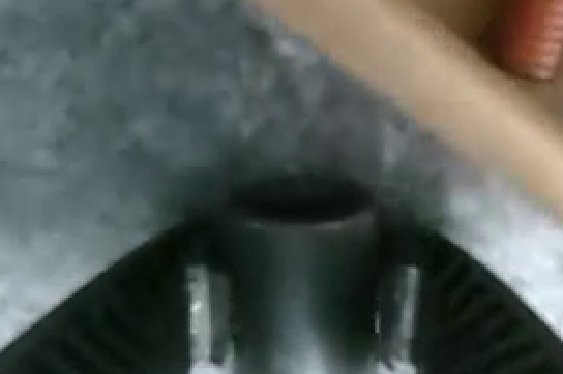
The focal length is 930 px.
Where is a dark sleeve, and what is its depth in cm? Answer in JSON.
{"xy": [301, 368], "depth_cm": 10.1}
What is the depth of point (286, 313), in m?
0.10
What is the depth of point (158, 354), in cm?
9.5
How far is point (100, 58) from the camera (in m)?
0.10
